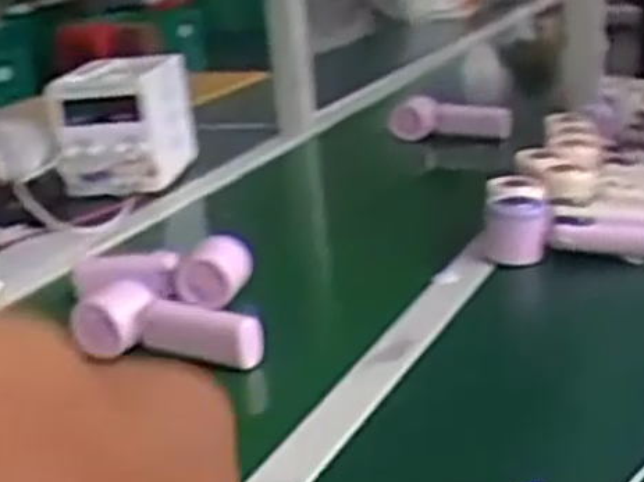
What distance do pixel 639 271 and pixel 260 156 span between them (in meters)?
0.652

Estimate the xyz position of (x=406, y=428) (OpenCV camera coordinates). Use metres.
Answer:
(0.057, 0.127, 0.699)

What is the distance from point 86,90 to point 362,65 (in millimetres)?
1288

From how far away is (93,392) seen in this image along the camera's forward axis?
0.373 feet

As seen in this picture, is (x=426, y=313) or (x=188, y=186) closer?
(x=426, y=313)

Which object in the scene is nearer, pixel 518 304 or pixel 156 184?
pixel 518 304

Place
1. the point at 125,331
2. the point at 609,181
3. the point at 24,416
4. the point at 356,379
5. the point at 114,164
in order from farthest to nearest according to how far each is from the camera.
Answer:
1. the point at 114,164
2. the point at 609,181
3. the point at 125,331
4. the point at 356,379
5. the point at 24,416

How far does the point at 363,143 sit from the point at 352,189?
7.5 centimetres

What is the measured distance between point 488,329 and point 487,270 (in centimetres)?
11.3

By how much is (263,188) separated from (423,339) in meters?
0.666

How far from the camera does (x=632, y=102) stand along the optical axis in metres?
1.368

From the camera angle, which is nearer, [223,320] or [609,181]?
[223,320]

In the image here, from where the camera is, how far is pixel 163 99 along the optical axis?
4.399 ft

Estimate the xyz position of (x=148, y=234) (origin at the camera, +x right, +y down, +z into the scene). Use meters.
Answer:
(-0.206, -0.008, 1.238)

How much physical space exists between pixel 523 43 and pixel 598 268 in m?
1.719

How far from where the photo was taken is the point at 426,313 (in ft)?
2.909

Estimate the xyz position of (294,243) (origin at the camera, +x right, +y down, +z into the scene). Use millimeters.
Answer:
(-43, 4, 1600)

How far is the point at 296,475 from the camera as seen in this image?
65.3cm

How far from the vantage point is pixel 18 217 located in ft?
4.068

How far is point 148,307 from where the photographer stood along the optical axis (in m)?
0.853

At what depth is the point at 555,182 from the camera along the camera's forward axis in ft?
3.349

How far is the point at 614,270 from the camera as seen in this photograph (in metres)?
0.934

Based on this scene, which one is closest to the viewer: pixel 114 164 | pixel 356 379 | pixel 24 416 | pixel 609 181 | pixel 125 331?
pixel 24 416
